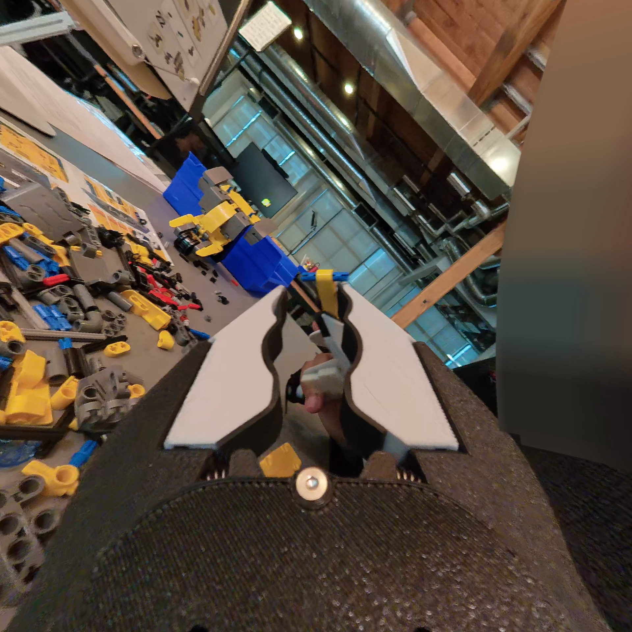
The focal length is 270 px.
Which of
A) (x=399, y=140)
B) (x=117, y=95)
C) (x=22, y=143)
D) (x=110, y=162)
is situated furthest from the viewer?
(x=399, y=140)

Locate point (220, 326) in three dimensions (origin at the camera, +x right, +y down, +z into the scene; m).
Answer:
(-0.114, 0.012, 0.319)

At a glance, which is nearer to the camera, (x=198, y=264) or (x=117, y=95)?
(x=198, y=264)

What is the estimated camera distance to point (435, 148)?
351.3 cm

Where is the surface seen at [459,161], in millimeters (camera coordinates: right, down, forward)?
(1368, -1474, 2530)

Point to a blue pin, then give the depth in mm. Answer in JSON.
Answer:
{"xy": [342, 276], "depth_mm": 138}

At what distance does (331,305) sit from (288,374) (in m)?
0.253

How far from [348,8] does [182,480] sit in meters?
3.554

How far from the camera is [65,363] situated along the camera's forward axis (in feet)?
0.409

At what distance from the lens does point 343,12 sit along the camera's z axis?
7.761ft

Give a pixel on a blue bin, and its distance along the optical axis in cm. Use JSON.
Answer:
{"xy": [253, 260], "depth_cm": 52.4}

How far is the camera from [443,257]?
13.945ft

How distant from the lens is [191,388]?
0.251 ft

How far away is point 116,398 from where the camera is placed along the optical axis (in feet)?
0.428

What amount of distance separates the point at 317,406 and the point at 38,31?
46.4 cm

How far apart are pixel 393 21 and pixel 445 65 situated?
840 mm

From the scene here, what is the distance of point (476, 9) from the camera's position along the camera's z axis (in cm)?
233.1

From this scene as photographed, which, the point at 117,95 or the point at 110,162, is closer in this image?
the point at 110,162

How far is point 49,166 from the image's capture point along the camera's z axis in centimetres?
26.1
